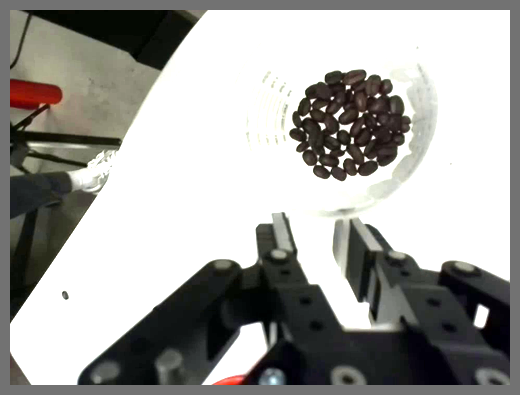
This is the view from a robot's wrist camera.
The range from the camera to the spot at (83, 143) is 38.0 cm.
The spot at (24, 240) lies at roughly 142.8 cm from the camera.
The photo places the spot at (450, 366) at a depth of 7.7 cm.
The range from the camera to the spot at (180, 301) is 10.4 cm.
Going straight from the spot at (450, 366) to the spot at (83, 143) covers 38.4 cm.
